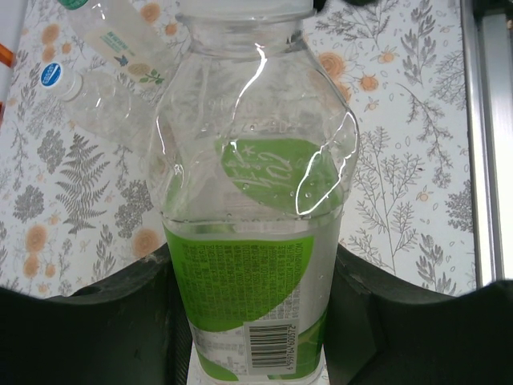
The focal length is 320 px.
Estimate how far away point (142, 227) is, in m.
0.422
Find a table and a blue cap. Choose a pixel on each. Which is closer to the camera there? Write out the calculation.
Table: pixel (401, 120), depth ≈ 35.2 cm
Blue cap: pixel (51, 74), depth ≈ 29.3 cm
Comparison: 29.3 < 35.2
Answer: blue cap
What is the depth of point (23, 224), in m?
0.484
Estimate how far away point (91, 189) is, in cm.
45.9
